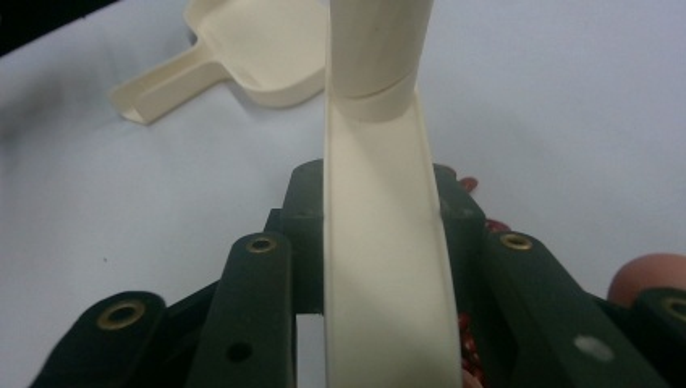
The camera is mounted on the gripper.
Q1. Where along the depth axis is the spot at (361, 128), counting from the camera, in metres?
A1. It's 0.092 metres away.

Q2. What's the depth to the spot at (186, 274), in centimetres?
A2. Somewhere near 19.0 centimetres.

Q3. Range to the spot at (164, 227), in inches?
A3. 8.2 inches, roughly.

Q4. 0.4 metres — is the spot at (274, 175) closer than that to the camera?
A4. Yes.

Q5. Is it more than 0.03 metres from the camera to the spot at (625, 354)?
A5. Yes.

